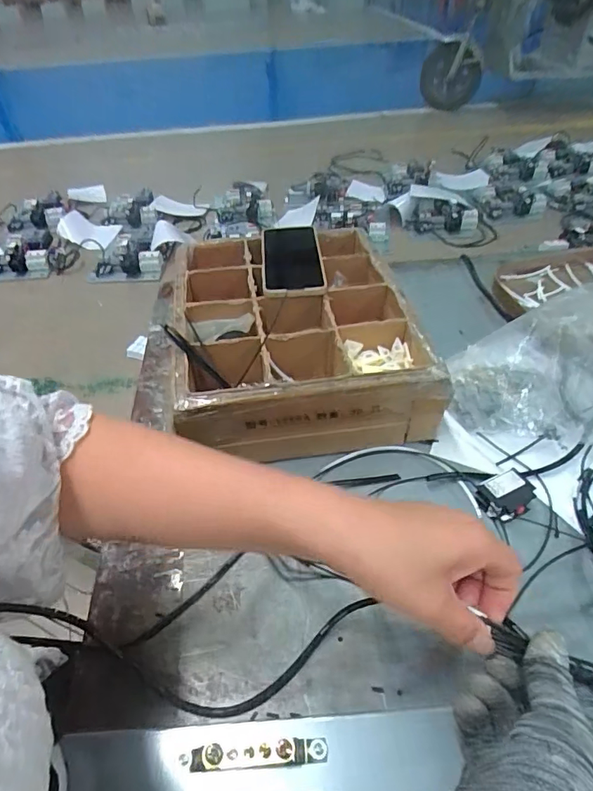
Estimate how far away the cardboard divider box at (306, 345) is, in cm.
58.9
